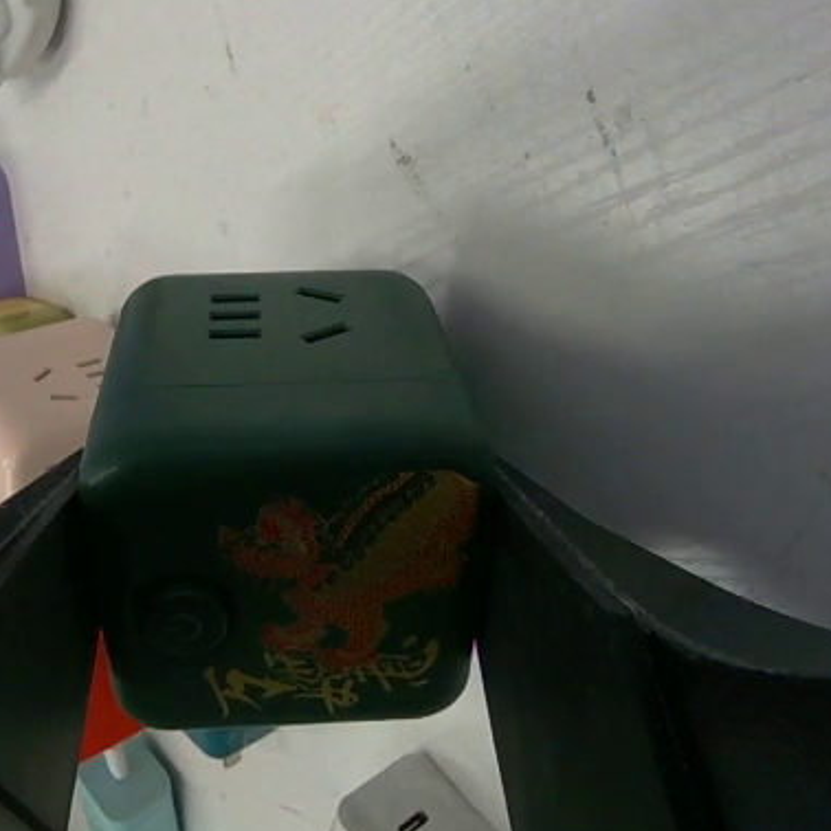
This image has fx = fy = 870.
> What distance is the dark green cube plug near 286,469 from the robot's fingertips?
3.8 centimeters
